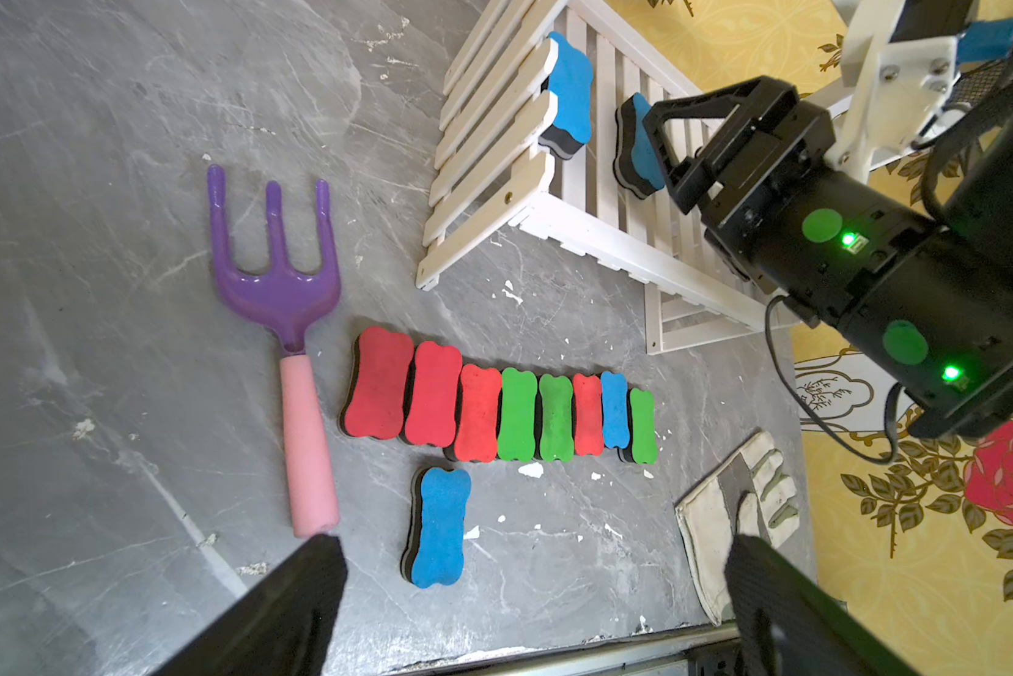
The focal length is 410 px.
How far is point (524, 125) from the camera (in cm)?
23.2
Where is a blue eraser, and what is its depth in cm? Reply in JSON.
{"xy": [438, 560], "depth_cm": 28.2}
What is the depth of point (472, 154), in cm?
29.8
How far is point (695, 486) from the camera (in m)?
0.491
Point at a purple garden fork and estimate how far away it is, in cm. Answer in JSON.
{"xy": [283, 298], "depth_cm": 26.9}
